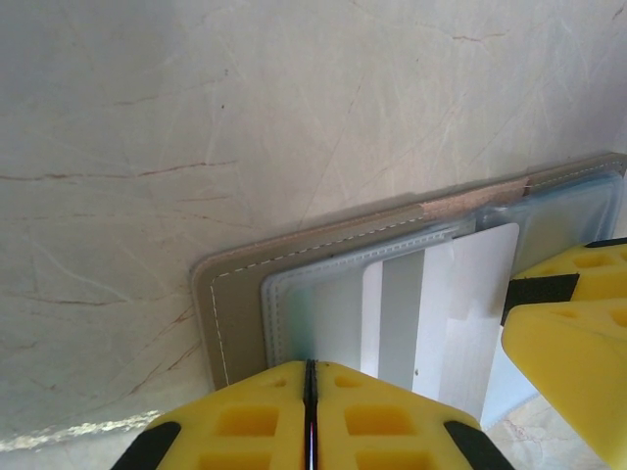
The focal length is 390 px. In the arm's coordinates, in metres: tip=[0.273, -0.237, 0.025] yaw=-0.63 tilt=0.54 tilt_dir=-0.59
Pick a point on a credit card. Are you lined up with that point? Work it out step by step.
Credit card: pixel (460, 294)
Spot straight below the gripper: (292, 357)
Error right in the image ≈ 0.052 m
Error up in the image ≈ 0.006 m
Image right, in the arm's axes = (cos(yaw), sin(yaw)) = (cos(-0.63), sin(-0.63)) = (0.808, -0.589)
Image up, in the arm's axes = (-sin(yaw), cos(yaw)) = (0.589, 0.808)
Move = error right × image right + error up × image up = 0.052 × (0.808, -0.589) + 0.006 × (0.589, 0.808) = (0.046, -0.026) m
New position = tip + move = (0.273, -0.237) + (0.046, -0.026) = (0.319, -0.263) m
Distance to move = √(0.046² + (-0.026)²) = 0.053 m
Lined up (within 0.02 m)? 0.053 ≥ 0.02, so no
